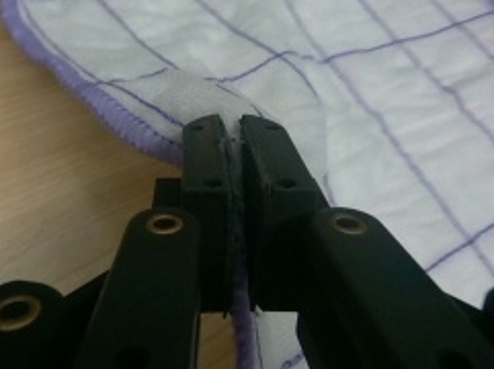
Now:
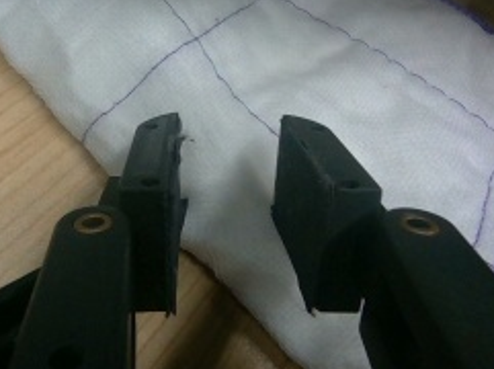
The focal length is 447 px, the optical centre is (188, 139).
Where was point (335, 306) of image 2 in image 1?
on the gripper
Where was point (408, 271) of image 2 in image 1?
on the gripper
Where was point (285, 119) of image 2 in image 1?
on the gripper
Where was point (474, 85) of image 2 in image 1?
out of view
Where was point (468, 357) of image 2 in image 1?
on the gripper
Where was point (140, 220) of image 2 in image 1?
on the gripper
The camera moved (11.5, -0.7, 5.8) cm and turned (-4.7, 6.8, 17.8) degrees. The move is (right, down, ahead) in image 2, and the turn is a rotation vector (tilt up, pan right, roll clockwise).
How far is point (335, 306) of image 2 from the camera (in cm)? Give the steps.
Same point in image 1: it moves with the camera, so can't triangulate
Estimated depth ~ 7.7 cm
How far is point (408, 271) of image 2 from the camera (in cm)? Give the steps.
Same point in image 1: it moves with the camera, so can't triangulate
Estimated depth ~ 5.9 cm
